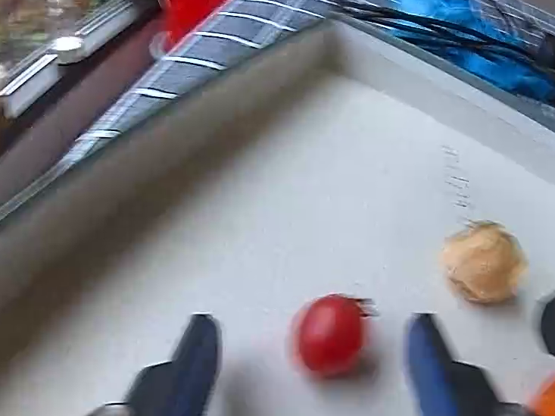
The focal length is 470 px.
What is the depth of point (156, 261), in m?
0.152
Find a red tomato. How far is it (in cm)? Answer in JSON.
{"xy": [329, 329], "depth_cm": 12.3}
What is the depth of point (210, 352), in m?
0.110
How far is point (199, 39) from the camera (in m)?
0.267
